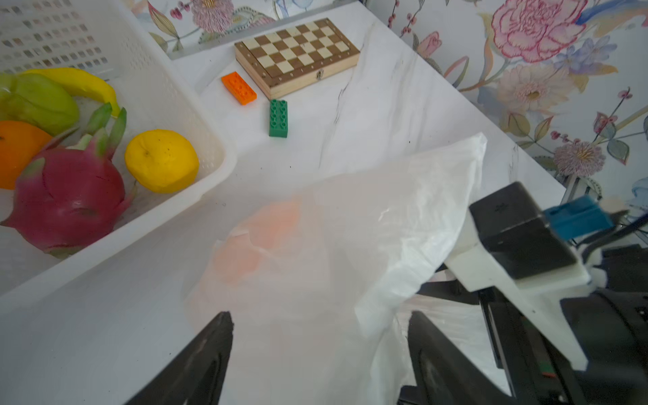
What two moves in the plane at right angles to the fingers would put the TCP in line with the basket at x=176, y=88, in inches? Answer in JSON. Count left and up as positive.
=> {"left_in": 7.0, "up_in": 2.9}
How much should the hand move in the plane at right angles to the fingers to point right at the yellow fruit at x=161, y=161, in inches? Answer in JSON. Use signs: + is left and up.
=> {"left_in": 7.2, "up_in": 0.1}
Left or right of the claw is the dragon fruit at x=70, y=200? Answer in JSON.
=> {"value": "left"}
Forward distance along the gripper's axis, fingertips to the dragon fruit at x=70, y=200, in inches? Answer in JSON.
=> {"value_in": 5.4}
